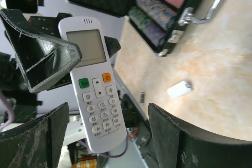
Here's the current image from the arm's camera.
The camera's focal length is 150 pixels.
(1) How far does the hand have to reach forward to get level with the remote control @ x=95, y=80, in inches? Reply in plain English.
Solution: Moving straight along its axis, the tool tip reaches the level of the remote control @ x=95, y=80 after 0.9 inches.
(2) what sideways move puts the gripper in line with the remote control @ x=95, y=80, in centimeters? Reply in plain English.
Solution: The off-center distance of the remote control @ x=95, y=80 from the gripper centerline is 1.4 centimeters to the left.
